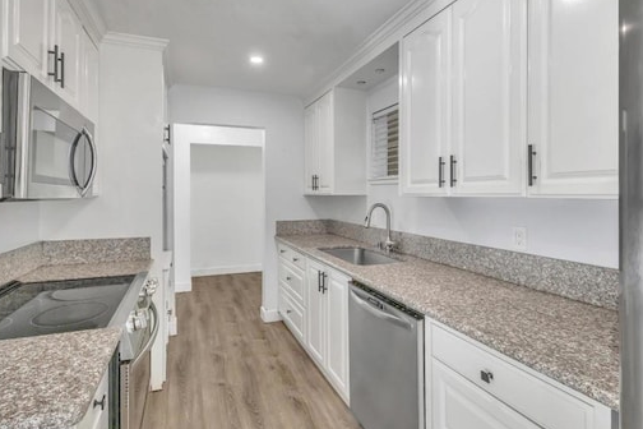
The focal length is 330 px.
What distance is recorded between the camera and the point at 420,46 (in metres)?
1.83

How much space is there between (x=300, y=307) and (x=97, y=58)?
2.37m

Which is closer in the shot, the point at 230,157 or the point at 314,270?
the point at 314,270

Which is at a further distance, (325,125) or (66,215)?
(325,125)

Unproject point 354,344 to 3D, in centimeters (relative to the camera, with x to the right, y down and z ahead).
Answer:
(17, 74, 197)

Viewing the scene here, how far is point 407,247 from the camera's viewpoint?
2.51 meters

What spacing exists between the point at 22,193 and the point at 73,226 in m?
1.33

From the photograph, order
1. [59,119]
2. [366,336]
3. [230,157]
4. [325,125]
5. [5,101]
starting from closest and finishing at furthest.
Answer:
[5,101]
[59,119]
[366,336]
[325,125]
[230,157]

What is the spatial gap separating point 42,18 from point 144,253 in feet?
4.89

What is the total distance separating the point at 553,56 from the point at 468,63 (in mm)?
384

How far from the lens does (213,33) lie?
209 centimetres

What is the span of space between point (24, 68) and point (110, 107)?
3.72 feet

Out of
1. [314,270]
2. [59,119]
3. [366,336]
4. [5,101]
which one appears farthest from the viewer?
[314,270]

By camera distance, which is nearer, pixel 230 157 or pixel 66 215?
pixel 66 215

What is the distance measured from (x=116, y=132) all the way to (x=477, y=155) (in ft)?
7.18

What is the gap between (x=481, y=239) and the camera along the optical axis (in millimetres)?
1927

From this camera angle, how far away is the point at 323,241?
10.1ft

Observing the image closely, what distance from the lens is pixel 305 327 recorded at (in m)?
2.76

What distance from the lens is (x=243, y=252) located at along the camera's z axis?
18.2 feet

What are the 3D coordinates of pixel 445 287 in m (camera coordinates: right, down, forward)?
(0.57, 0.34, 1.64)

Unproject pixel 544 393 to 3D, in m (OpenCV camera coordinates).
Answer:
(0.60, 0.49, 1.00)

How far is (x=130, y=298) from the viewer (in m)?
1.42

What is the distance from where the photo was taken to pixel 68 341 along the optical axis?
0.95 meters
